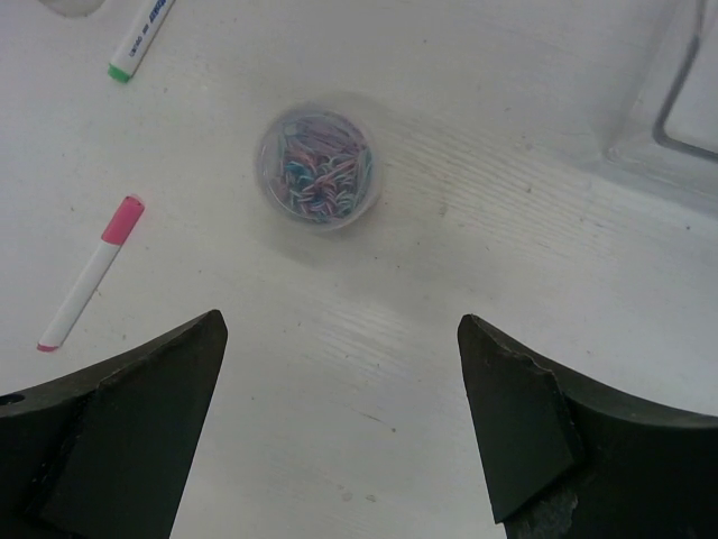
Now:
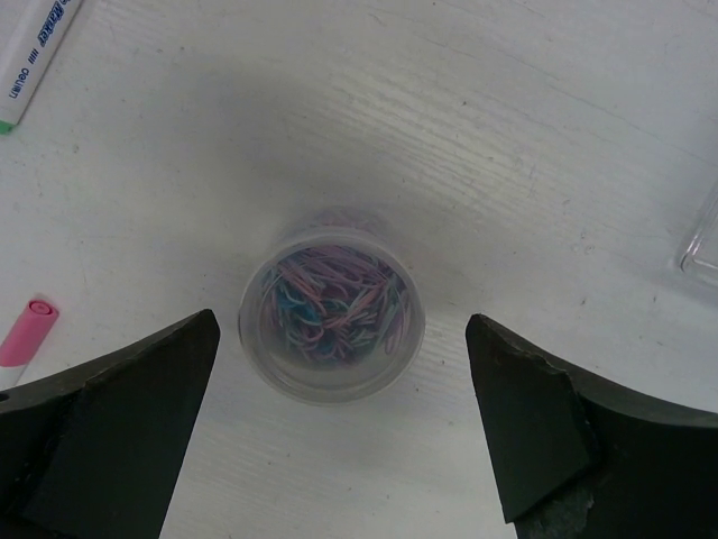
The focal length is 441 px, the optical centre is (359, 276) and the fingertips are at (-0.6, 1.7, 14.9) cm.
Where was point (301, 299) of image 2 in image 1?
[300, 162]
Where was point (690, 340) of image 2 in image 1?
[626, 221]
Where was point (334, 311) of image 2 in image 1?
[323, 173]
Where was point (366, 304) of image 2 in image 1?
[346, 168]
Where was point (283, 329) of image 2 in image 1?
[288, 186]
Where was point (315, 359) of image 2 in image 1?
[310, 211]
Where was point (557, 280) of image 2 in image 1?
[505, 172]
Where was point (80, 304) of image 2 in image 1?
[158, 201]
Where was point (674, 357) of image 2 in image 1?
[614, 237]
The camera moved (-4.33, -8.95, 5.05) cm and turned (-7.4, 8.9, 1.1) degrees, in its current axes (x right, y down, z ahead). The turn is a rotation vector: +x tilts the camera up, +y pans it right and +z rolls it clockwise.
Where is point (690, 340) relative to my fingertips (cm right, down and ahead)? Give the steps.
In image 1: (626, 221)
Lens distortion: small
With the camera's turn undone = (626, 221) rotated by (7.4, -8.9, -1.1) degrees = (543, 164)
Shift in y = 164 − 340 = -176 px
Pixels from centre = 164 − 276 = -112 px
Depth = (focal length × move down − pixels from centre × move ahead) ÷ shift = (441 × (-8.95) − (-112) × 5.05) ÷ (-176) = (-3946.95 − (-565.6)) ÷ (-176) = -3381.35 ÷ (-176) = 19.2 cm
Right of the camera ≈ 14.6 cm
Down from the camera ≈ 2.9 cm
Offset = (right, down, depth) − fingertips = (14.6, 2.9, 19.2) − (-0.6, 1.7, 14.9) = (15.2, 1.2, 4.3) cm
Would the fingertips close on that exact spot? no
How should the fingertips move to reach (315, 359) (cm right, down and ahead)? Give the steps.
In image 1: (310, 211)
Lens distortion: small
With the camera's turn undone = (310, 211) rotated by (7.4, -8.9, -1.1) degrees = (234, 150)
Shift in y = 150 − 359 = -209 px
Pixels from centre = 150 − 276 = -126 px
Depth = (focal length × move down − pixels from centre × move ahead) ÷ shift = (441 × (-8.95) − (-126) × 5.05) ÷ (-209) = (-3946.95 − (-636.3)) ÷ (-209) = -3310.65 ÷ (-209) = 15.8 cm
Right of the camera = (x − centre x) × depth ÷ focal length = (315 − 359) × 15.8 ÷ 441 = -1.6 cm
Down from the camera = (y − centre y) × depth ÷ focal length = (359 − 276) × 15.8 ÷ 441 = 3.0 cm
Offset = (right, down, depth) − fingertips = (-1.6, 3.0, 15.8) − (-0.6, 1.7, 14.9) = (-1.0, 1.3, 0.9) cm
Would the fingertips close on that exact spot? maybe
